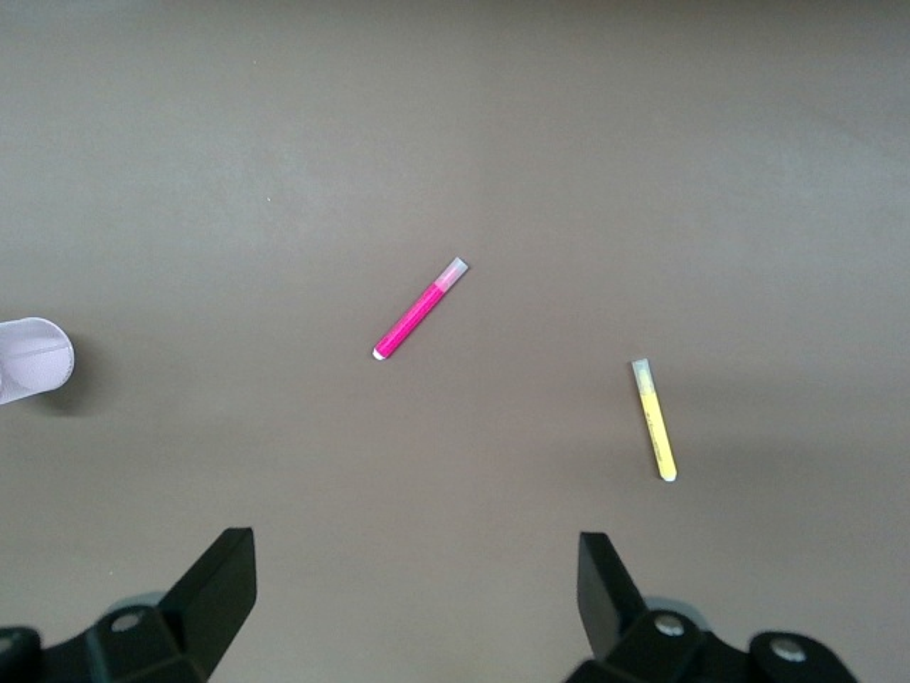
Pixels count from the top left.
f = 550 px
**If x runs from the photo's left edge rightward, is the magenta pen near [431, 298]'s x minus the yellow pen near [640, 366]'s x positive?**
no

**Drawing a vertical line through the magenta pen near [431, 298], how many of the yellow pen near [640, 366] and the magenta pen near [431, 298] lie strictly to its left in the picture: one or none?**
none

